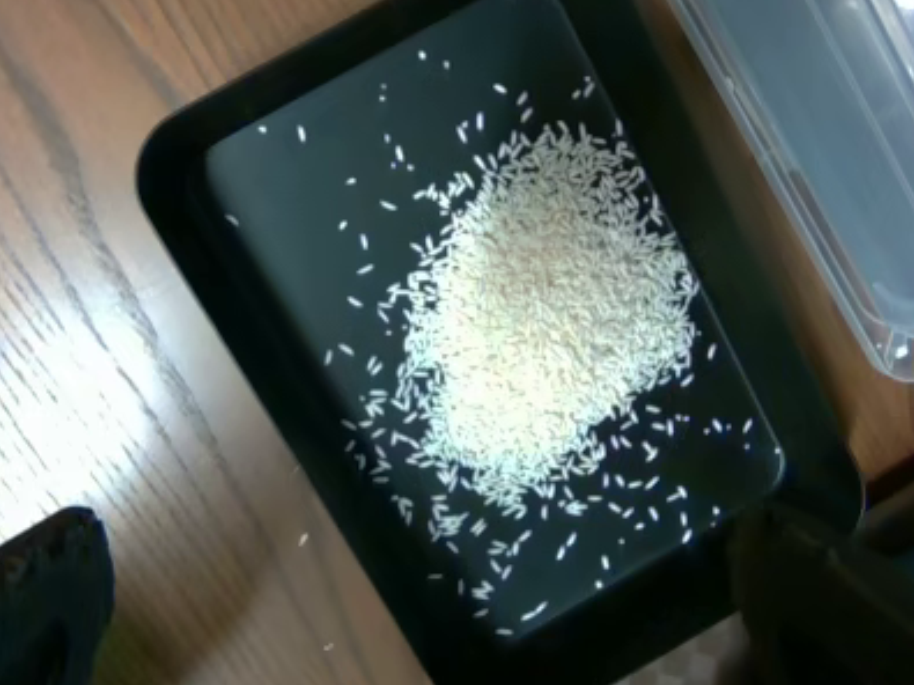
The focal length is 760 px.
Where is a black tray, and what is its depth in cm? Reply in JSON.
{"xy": [521, 12], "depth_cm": 29.8}
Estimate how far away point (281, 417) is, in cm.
29.8
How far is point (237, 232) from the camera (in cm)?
29.7
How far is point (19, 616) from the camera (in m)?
0.080
